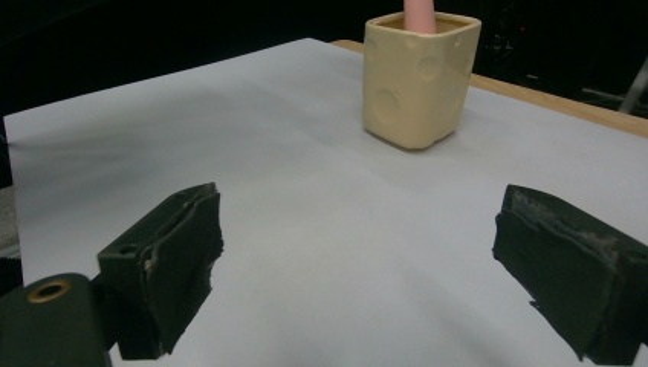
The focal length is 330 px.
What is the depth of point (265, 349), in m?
0.178
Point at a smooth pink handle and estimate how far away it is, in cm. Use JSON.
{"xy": [422, 17], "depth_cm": 29.4}
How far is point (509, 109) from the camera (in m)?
0.387
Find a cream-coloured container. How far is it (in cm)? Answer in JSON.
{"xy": [417, 63], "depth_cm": 26.7}
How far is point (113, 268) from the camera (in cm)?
6.2
